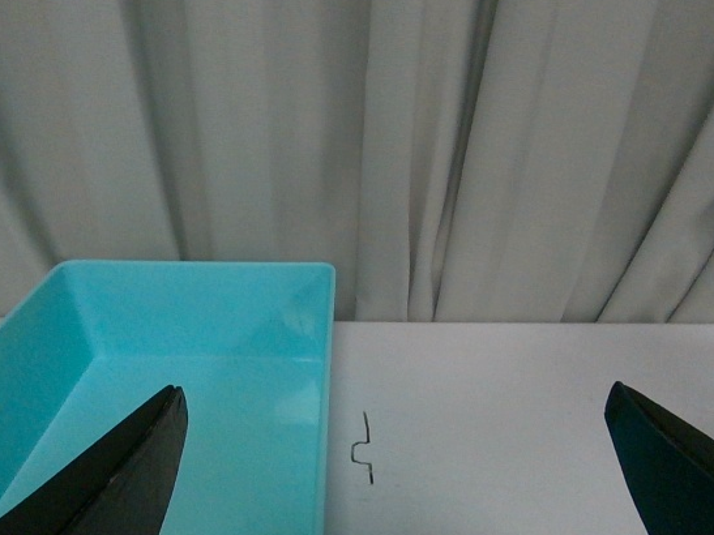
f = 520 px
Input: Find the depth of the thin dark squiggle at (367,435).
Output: 42.5cm
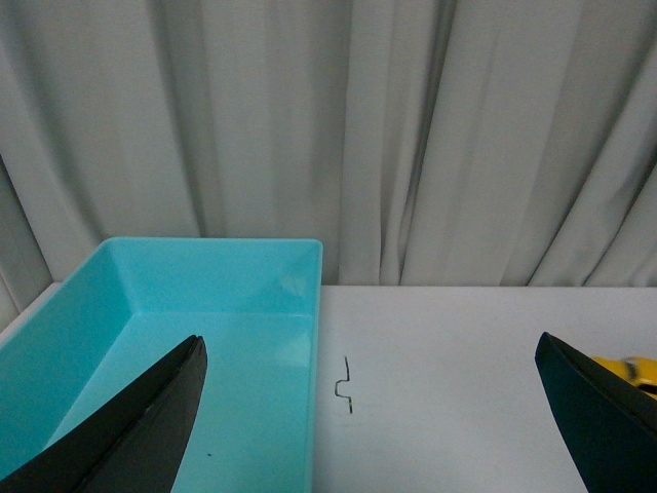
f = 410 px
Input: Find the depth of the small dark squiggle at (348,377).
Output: 42.5cm
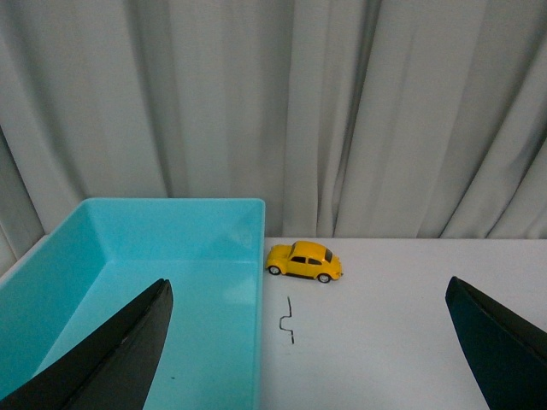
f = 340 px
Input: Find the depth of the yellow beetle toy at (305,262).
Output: 45.6cm
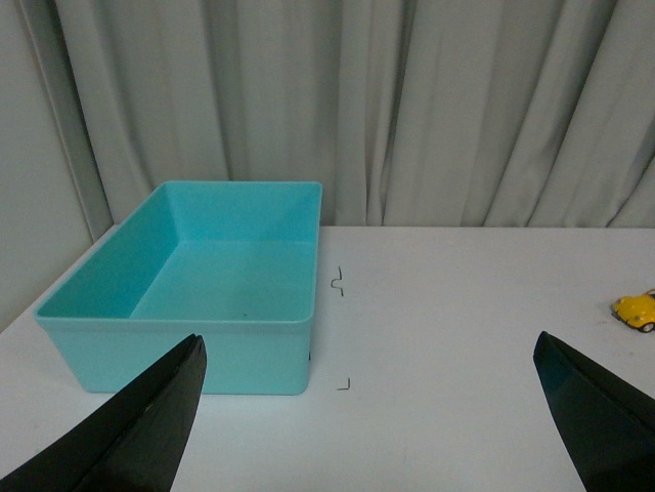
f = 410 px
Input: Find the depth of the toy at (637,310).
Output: 47.9cm
